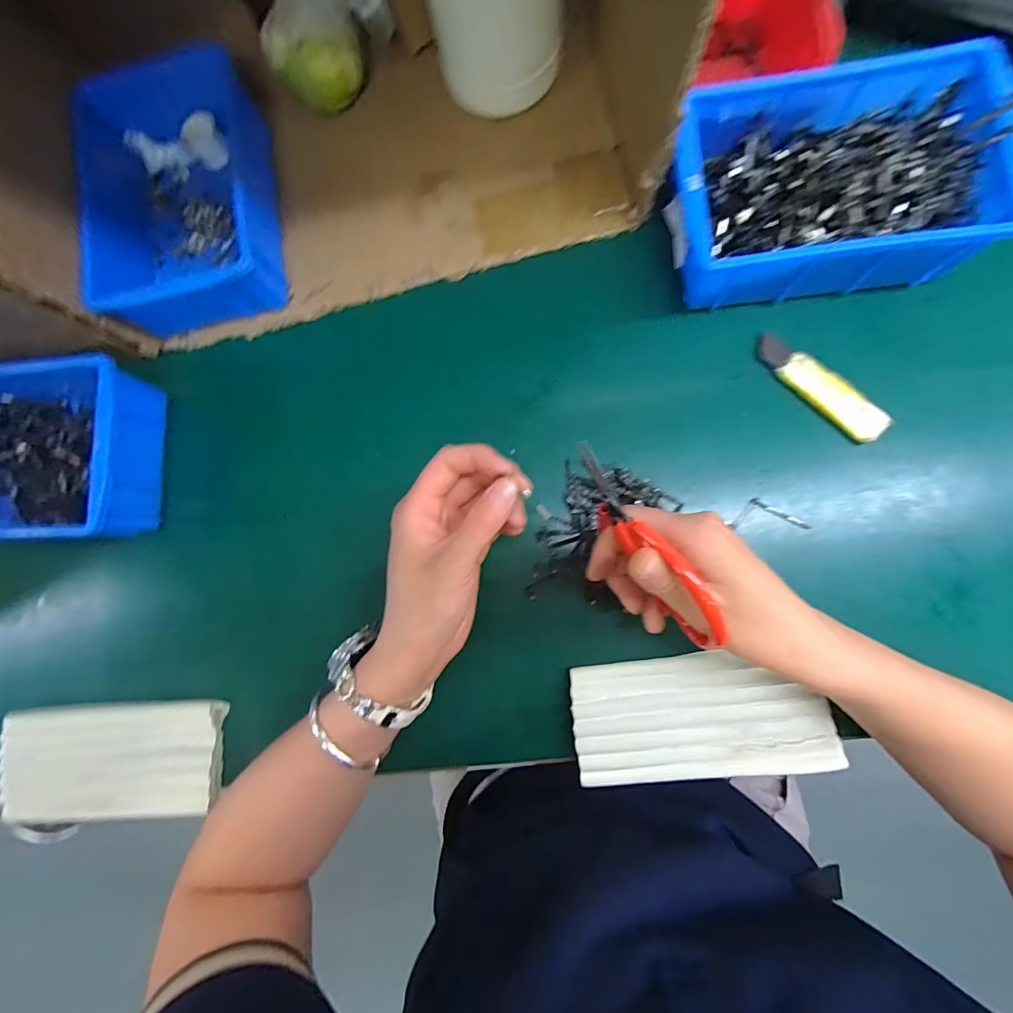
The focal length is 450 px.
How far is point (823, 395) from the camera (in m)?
0.33
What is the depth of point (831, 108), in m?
0.29
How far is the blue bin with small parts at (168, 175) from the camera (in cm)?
37.4
